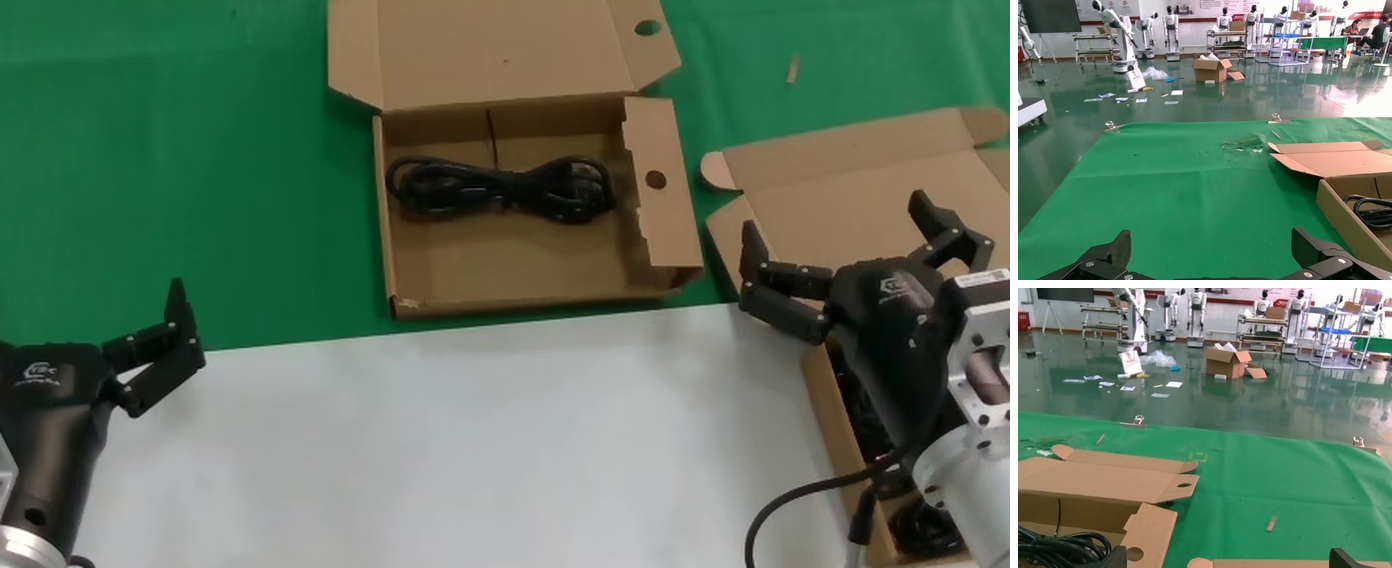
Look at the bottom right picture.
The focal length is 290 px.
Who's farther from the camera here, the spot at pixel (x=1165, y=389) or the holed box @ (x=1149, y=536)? Farther: the spot at pixel (x=1165, y=389)
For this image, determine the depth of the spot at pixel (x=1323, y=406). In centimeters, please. The spot at pixel (x=1323, y=406) sits about 331.6cm away.
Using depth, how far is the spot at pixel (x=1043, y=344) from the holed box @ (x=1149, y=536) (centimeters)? Approximately 588.9cm.
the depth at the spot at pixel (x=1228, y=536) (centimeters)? Roughly 41.5cm.
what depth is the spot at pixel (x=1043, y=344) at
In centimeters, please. 521.1cm.
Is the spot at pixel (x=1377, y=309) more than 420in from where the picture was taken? No.
